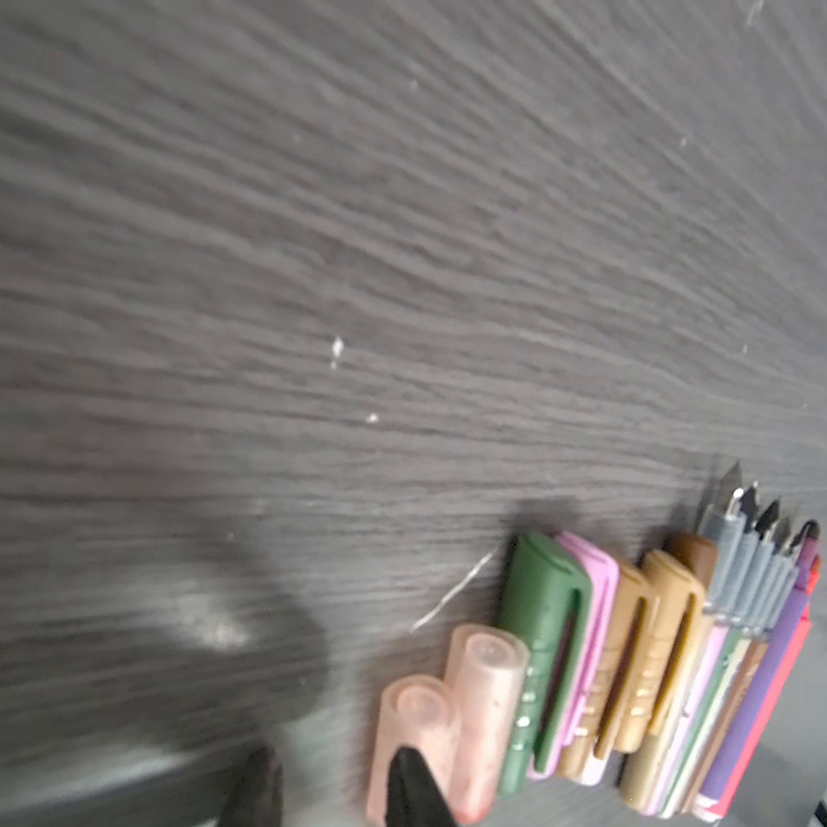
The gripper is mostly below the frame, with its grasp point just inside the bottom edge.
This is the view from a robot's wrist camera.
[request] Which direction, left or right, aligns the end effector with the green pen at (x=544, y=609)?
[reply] Pretty sure it's right.
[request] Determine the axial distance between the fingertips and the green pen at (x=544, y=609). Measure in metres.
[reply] Around 0.028m to go.
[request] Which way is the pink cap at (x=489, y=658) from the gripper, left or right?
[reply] Easy: right.
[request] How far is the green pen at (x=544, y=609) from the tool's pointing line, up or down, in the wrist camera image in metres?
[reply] Target offset 0.013m up.
